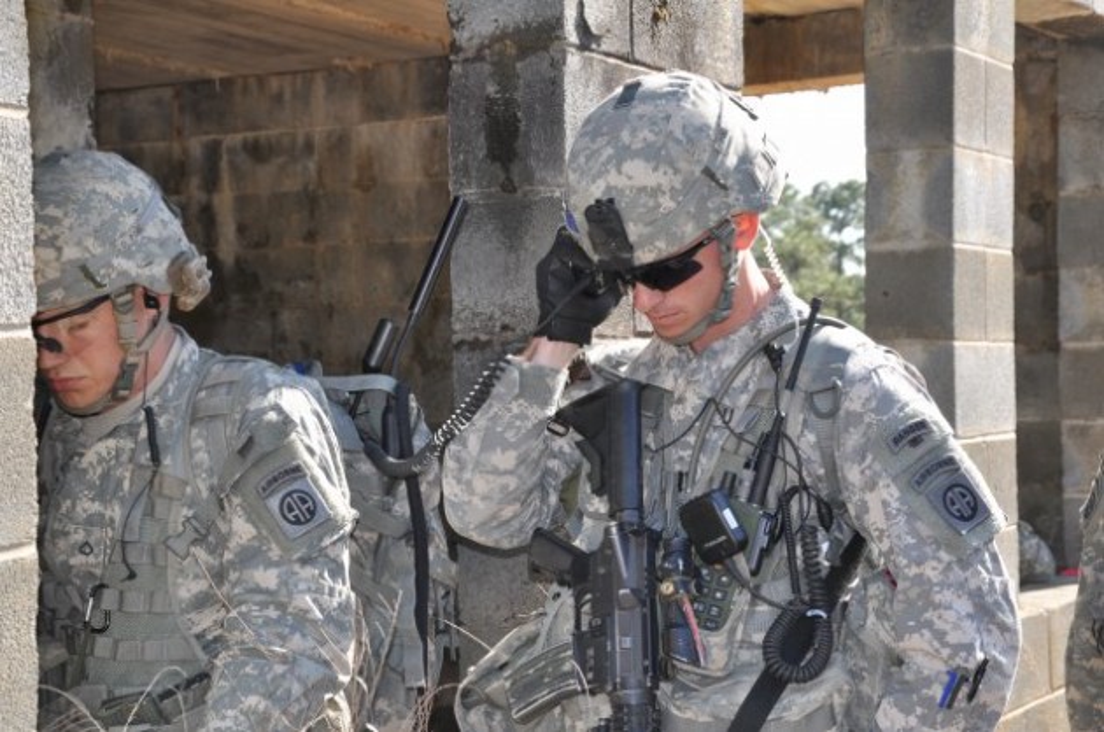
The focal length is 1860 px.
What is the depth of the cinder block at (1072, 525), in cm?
778.5
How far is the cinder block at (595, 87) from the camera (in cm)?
418.0
